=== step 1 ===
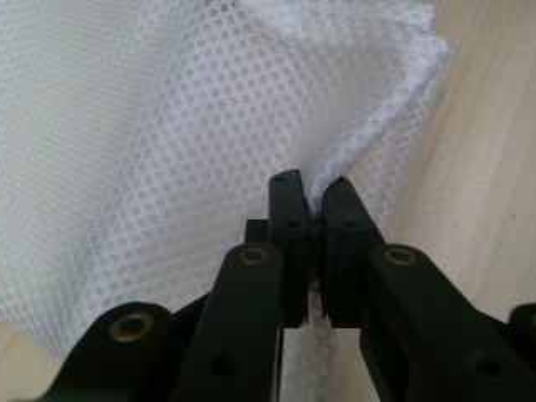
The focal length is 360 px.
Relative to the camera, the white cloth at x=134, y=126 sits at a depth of 15.0 cm.
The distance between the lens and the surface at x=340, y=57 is 11.6 cm.
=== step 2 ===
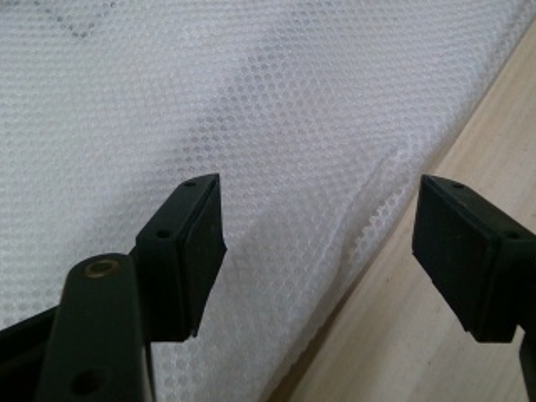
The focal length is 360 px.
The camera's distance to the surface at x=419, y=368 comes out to 12.4 cm.
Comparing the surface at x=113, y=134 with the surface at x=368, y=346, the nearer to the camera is the surface at x=368, y=346.
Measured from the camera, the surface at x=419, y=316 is 12.8 cm away.
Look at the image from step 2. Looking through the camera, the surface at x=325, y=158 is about 14.4 cm away.
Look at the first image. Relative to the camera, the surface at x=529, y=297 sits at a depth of 12.6 cm.
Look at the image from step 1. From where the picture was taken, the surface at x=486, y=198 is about 13.6 cm away.
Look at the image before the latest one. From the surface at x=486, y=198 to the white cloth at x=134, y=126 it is 14.2 cm.
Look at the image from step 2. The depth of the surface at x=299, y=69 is 15.5 cm.
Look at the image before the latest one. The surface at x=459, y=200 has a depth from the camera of 13.7 cm.
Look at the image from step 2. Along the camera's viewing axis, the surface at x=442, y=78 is 14.7 cm out.
